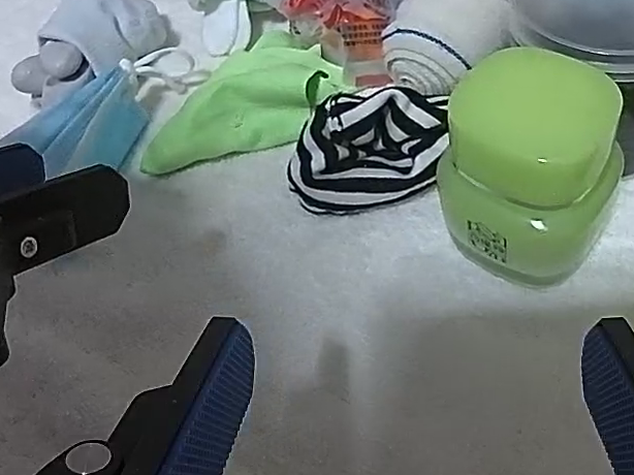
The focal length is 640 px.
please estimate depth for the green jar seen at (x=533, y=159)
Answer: The depth of the green jar seen at (x=533, y=159) is 6.5 inches.
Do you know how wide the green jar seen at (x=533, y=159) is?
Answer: The breadth of the green jar seen at (x=533, y=159) is about 2.1 inches.
